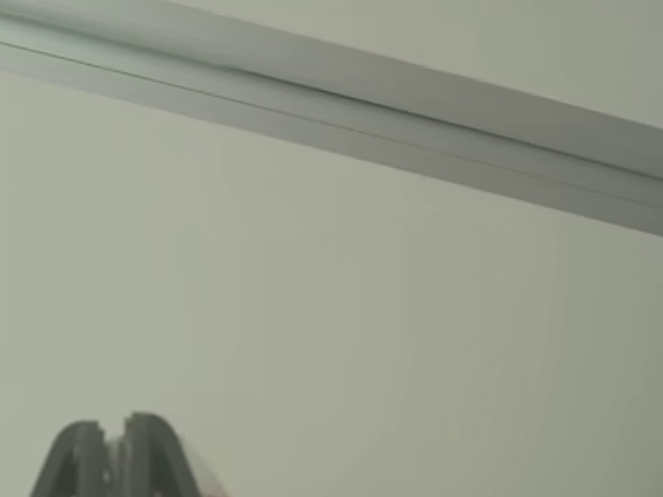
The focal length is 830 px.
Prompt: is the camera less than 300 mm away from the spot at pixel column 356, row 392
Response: no

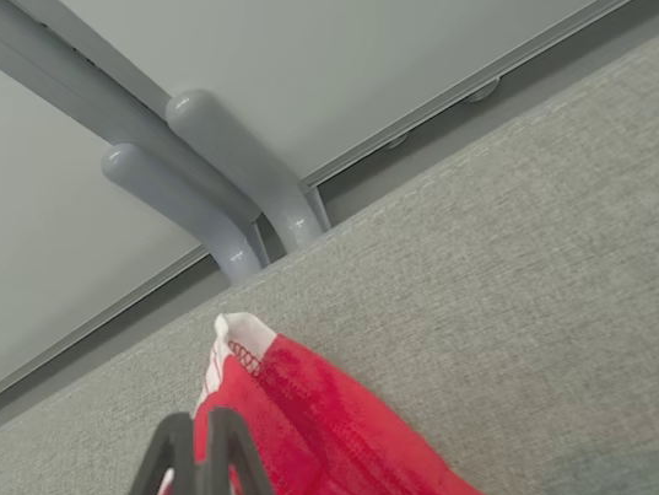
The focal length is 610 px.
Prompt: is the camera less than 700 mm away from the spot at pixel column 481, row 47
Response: yes

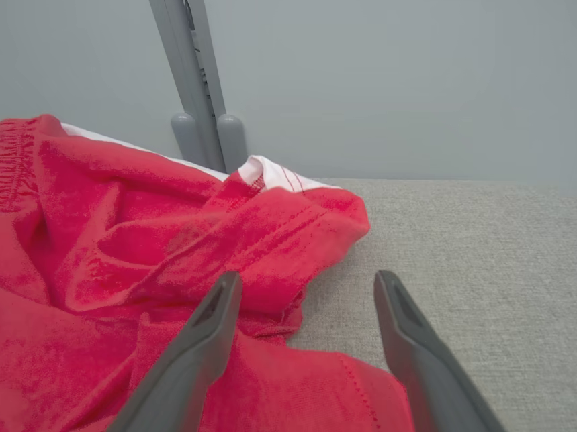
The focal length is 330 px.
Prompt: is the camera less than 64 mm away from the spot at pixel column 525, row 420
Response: no

